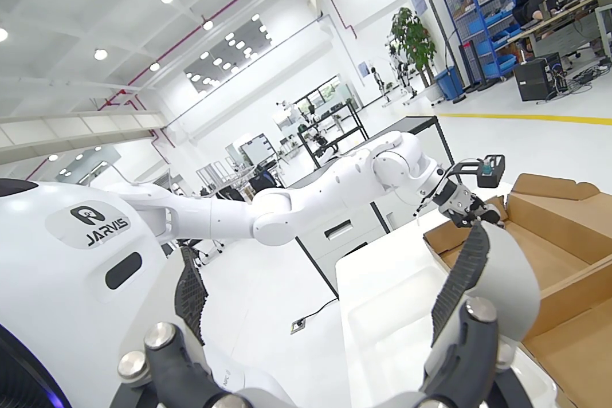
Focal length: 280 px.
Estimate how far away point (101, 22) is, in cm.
394.1
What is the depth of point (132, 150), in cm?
588.8
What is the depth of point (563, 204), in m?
0.599
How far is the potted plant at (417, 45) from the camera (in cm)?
417.1
